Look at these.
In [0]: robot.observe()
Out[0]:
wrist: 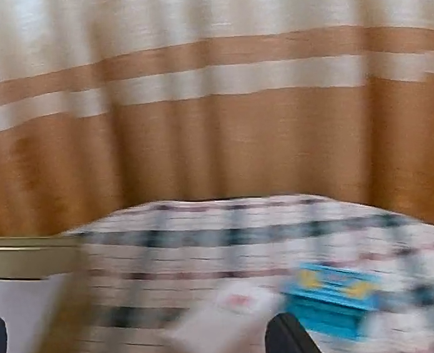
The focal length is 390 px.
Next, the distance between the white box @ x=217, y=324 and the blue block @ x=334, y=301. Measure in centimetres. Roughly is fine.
8 centimeters
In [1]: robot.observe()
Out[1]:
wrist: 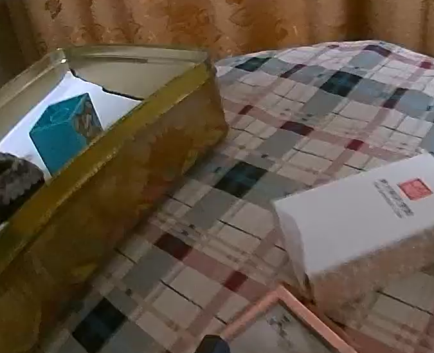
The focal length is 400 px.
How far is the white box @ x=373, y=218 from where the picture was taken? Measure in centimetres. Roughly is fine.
14 centimeters
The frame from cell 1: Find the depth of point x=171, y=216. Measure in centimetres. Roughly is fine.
21 centimeters
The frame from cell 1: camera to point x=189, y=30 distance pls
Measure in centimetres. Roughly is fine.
61 centimeters
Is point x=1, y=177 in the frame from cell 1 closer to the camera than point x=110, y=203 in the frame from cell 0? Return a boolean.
true
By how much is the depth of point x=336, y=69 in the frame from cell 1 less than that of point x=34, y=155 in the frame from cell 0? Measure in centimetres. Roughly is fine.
24 centimeters
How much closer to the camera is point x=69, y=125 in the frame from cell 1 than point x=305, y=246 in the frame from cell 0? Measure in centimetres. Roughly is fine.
14 centimeters
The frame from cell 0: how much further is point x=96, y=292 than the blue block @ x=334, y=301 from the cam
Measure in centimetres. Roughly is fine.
7 centimeters
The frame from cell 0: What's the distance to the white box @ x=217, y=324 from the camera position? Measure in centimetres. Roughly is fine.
24 centimeters
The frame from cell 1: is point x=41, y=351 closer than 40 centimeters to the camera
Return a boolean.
true
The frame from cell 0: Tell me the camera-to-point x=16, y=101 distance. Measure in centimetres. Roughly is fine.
48 centimeters
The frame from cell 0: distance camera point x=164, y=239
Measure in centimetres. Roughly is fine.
38 centimeters
